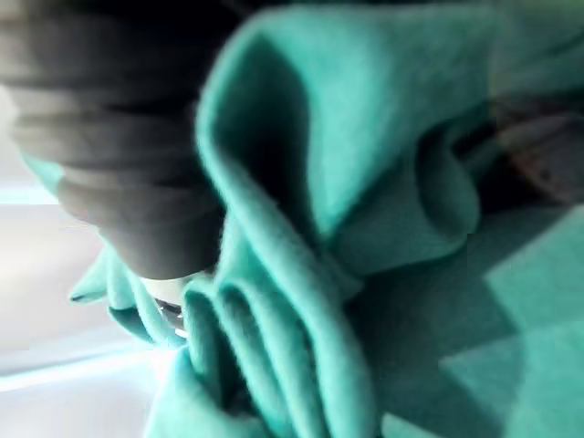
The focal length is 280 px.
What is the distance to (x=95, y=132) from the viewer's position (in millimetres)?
69

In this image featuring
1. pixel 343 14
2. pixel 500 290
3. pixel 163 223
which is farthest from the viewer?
pixel 163 223

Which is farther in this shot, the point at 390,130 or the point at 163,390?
the point at 163,390

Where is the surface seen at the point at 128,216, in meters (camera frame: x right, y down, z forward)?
(-0.047, -0.004, 0.083)

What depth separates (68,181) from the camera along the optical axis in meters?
0.09

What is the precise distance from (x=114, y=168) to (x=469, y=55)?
0.265 ft

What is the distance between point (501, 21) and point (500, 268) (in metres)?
0.05

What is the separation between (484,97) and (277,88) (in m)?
0.04

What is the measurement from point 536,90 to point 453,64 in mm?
13

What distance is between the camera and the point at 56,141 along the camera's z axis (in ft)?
0.30

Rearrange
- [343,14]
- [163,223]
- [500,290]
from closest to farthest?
[343,14] < [500,290] < [163,223]

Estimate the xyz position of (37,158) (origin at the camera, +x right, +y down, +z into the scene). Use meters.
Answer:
(-0.092, -0.026, 0.101)

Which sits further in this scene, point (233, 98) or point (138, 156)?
point (138, 156)

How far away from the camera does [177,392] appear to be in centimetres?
6.2

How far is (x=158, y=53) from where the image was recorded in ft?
0.18

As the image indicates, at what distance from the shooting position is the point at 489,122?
5.6 cm

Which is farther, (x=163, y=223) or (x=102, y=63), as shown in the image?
(x=163, y=223)

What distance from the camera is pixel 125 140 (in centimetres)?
6.7

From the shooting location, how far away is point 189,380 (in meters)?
0.06

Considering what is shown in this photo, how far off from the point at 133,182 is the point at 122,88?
0.93 inches

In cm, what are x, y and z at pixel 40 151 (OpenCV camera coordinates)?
(-8.7, -2.7, 9.7)

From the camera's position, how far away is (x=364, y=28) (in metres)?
0.04
